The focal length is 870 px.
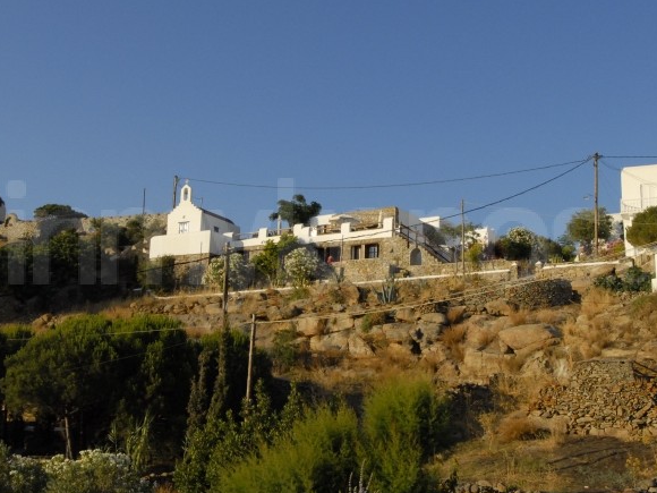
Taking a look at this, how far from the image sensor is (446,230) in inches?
1966

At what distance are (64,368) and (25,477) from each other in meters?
11.0

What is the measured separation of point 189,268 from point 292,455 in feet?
124

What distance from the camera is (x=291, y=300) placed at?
38.5m

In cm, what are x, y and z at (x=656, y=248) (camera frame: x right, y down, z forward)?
(1335, 9, 3496)

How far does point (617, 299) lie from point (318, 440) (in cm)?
2229

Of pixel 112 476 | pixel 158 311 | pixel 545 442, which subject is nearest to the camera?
pixel 112 476

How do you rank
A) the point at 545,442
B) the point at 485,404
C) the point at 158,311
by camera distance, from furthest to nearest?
the point at 158,311 > the point at 485,404 > the point at 545,442

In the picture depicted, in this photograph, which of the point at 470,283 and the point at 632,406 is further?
the point at 470,283

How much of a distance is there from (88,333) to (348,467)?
59.9 feet

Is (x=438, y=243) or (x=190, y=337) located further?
(x=438, y=243)

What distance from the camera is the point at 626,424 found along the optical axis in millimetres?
21523

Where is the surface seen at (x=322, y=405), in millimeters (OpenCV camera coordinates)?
(-98, 2559, 14125)

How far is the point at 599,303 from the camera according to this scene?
102 ft

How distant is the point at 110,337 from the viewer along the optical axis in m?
27.5

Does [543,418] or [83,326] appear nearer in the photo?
[543,418]

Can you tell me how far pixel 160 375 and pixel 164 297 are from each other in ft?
60.8

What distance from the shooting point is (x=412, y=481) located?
37.1 ft

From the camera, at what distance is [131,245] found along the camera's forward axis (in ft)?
175

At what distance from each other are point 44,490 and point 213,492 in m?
3.30

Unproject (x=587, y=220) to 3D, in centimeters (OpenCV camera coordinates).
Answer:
(1412, -142, 4703)

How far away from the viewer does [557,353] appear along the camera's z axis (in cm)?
2740

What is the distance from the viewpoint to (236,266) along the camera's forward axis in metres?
45.7
